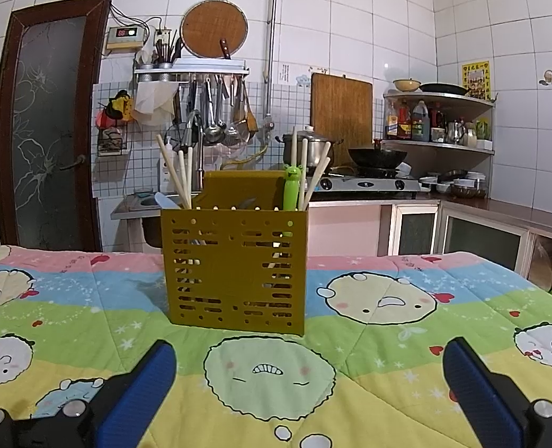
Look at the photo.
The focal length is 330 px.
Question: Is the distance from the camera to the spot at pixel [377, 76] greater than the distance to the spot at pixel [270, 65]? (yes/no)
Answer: Yes.

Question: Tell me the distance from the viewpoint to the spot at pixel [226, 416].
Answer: Around 0.7 feet.

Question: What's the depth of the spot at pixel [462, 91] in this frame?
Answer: Around 5.7 feet.

